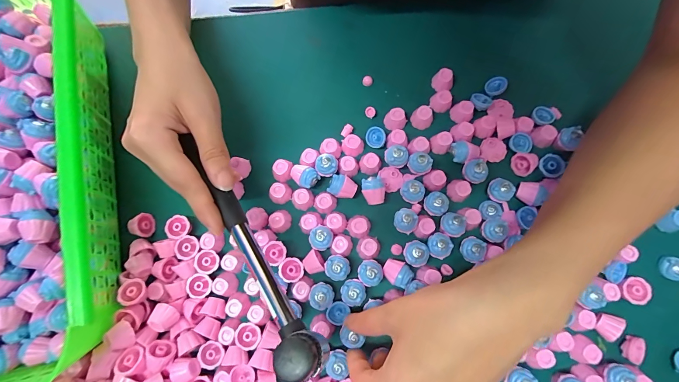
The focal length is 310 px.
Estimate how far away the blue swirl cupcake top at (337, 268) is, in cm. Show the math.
Opposite edges: (337, 254), (337, 281)
Physical span ≈ 2.2 cm
Span in pixels = 281 - 254 = 27 px
Distance = focal length × physical span / span in pixels = 310 × 2.2 / 27 = 25.3 cm
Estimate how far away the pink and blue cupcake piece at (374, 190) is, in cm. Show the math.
Opposite edges: (373, 176), (373, 205)
Physical span ≈ 2.6 cm
Span in pixels = 205 - 176 = 29 px
Distance = focal length × physical span / span in pixels = 310 × 2.6 / 29 = 27.8 cm
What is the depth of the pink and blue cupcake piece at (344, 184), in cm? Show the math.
Opposite edges: (330, 181), (356, 192)
Physical span ≈ 2.5 cm
Span in pixels = √((356 - 330)² + (192 - 181)²) = 28 px
Distance = focal length × physical span / span in pixels = 310 × 2.5 / 28 = 27.7 cm
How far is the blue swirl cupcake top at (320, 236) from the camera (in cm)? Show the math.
Opposite edges: (320, 225), (320, 251)
Physical span ≈ 2.2 cm
Span in pixels = 251 - 225 = 26 px
Distance = focal length × physical span / span in pixels = 310 × 2.2 / 26 = 26.2 cm
